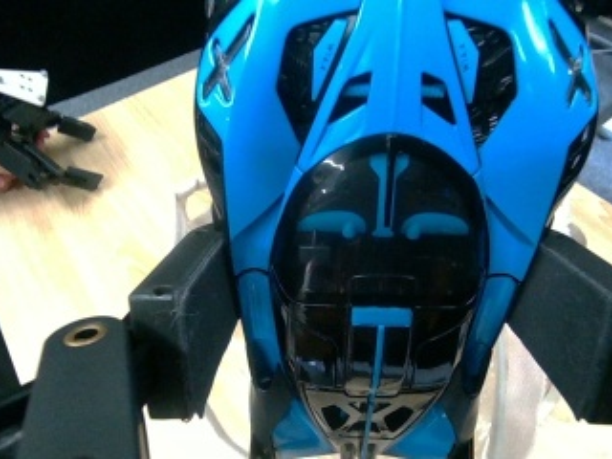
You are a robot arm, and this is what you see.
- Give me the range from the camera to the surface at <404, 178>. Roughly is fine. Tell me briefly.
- 7 centimetres from the camera.
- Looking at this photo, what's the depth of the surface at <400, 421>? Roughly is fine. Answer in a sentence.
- Its depth is about 9 centimetres.
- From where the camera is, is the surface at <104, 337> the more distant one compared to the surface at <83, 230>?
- no
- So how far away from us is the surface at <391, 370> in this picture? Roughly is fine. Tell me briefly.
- 8 centimetres.
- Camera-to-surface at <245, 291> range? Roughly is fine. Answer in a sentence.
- The surface at <245, 291> sits about 9 centimetres away.
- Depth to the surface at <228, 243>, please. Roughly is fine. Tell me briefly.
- Estimated at 8 centimetres.
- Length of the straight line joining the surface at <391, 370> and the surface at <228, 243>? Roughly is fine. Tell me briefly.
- 4 centimetres
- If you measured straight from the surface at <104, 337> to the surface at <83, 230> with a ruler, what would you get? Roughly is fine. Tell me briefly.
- Best guess: 48 centimetres.
